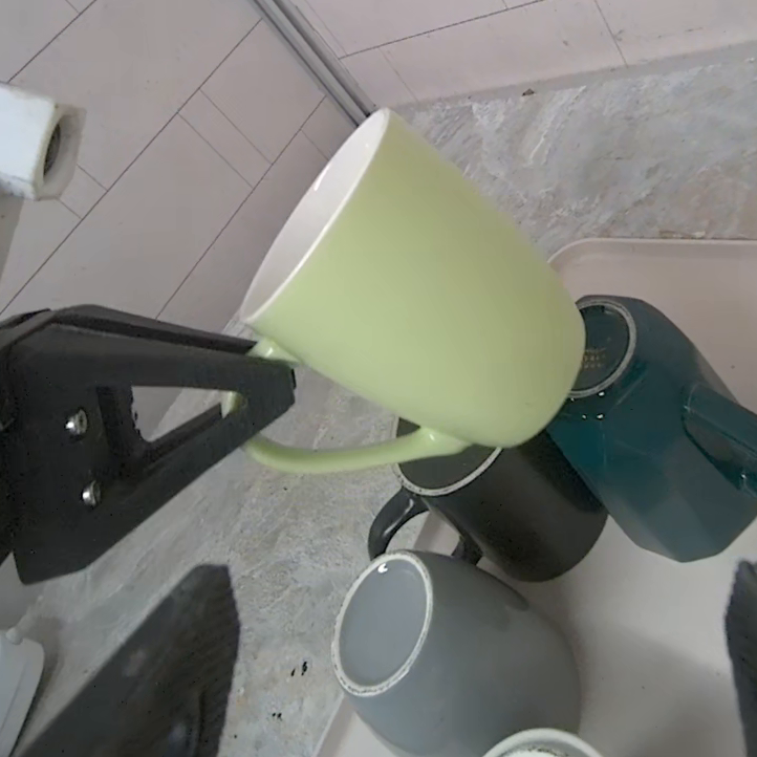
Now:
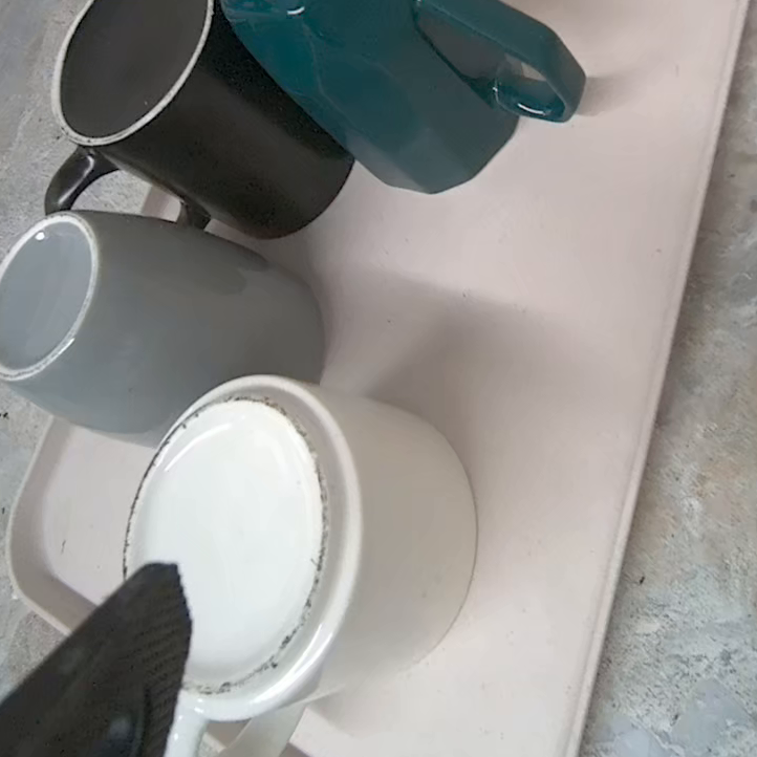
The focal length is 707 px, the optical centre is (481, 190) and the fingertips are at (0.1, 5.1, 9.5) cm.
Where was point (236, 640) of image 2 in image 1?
out of view
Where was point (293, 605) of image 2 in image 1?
out of view
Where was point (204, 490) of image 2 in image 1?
out of view
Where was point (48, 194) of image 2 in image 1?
[374, 524]
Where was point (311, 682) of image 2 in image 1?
out of view
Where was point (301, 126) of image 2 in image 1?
[570, 487]
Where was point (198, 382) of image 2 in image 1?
[482, 716]
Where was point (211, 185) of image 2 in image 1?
[488, 527]
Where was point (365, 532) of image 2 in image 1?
out of view
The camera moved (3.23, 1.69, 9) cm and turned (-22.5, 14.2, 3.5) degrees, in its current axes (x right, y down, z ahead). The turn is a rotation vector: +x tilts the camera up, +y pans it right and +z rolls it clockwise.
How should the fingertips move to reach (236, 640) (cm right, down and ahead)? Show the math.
In image 1: out of view, so can't triangulate
Depth by eye ≈ 18.5 cm
Right of the camera ≈ -6.4 cm
Down from the camera ≈ 10.9 cm
Offset = (right, down, depth) − fingertips = (-6.4, 10.9, 18.5) − (0.1, 5.1, 9.5) = (-6.5, 5.8, 9.0) cm
Between the fingers? no
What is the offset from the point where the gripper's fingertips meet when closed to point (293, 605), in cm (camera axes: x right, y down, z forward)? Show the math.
In image 1: out of view, so can't triangulate
Depth by eye ≈ 18.1 cm
Right of the camera ≈ -4.8 cm
Down from the camera ≈ 9.9 cm
Offset = (right, down, depth) − fingertips = (-4.8, 9.9, 18.1) − (0.1, 5.1, 9.5) = (-4.9, 4.8, 8.6) cm
Between the fingers? no
